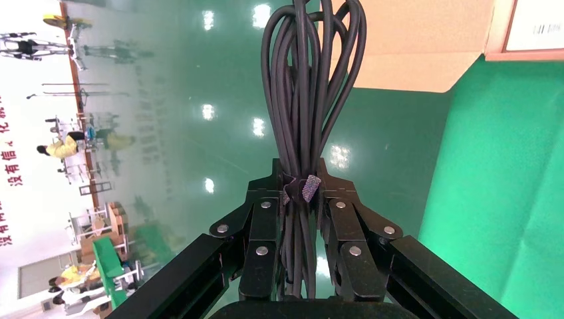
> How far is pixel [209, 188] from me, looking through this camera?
98.5 centimetres
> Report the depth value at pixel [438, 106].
39.3 centimetres
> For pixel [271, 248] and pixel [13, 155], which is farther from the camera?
pixel [13, 155]
